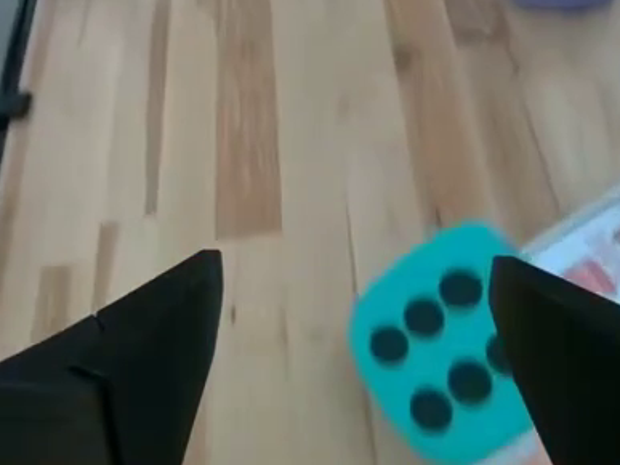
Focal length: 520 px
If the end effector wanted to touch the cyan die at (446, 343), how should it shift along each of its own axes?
Right by 4.3 cm / down by 7.2 cm / forward by 7.0 cm.
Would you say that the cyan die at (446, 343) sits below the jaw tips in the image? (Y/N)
Y.
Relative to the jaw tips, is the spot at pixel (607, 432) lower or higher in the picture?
Lower.
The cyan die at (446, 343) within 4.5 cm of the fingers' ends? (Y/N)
N.
